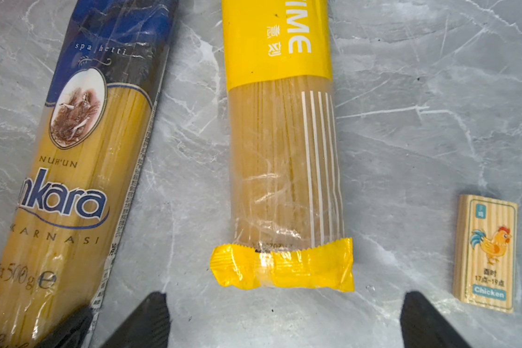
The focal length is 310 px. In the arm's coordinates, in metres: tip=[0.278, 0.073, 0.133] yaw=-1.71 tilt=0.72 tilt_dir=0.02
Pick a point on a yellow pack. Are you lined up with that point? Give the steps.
Yellow pack: at (278, 101)
Where the gripper would land, going straight down: (307, 263)
Error right in the image ≈ -0.018 m
Error up in the image ≈ 0.091 m
Image right, in the arm's axes = (cos(yaw), sin(yaw)) = (cos(-1.71), sin(-1.71)) = (-0.139, -0.990)
Image up, in the arm's axes = (-sin(yaw), cos(yaw)) = (0.990, -0.139)
Move = error right × image right + error up × image up = -0.018 × (-0.139, -0.990) + 0.091 × (0.990, -0.139) = (0.093, 0.005) m
Target = tip + move = (0.278, 0.073) + (0.093, 0.005) = (0.371, 0.078) m
Length of the move = √(0.093² + 0.005²) = 0.093 m
Lined up (within 0.02 m)? 0.093 ≥ 0.02, so no
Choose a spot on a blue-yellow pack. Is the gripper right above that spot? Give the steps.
Blue-yellow pack: at (71, 197)
Where the gripper would land, going straight down: (307, 263)
Error right in the image ≈ -0.155 m
Error up in the image ≈ 0.035 m
Image right, in the arm's axes = (cos(yaw), sin(yaw)) = (cos(-1.71), sin(-1.71)) = (-0.139, -0.990)
Image up, in the arm's axes = (-sin(yaw), cos(yaw)) = (0.990, -0.139)
Move = error right × image right + error up × image up = -0.155 × (-0.139, -0.990) + 0.035 × (0.990, -0.139) = (0.056, 0.149) m
Target = tip + move = (0.278, 0.073) + (0.056, 0.149) = (0.334, 0.222) m
Length of the move = √(0.056² + 0.149²) = 0.159 m
Lined up (within 0.02 m)? 0.159 ≥ 0.02, so no
